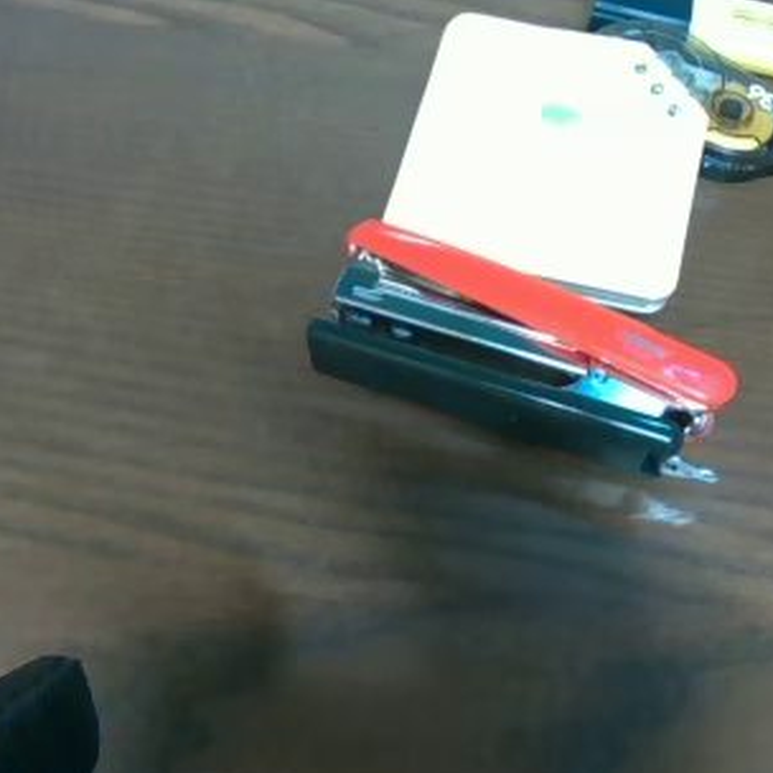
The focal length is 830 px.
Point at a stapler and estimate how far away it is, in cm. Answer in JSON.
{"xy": [451, 334], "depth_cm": 19.8}
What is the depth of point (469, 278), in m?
0.20
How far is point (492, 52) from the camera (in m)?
0.24
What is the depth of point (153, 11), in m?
0.27
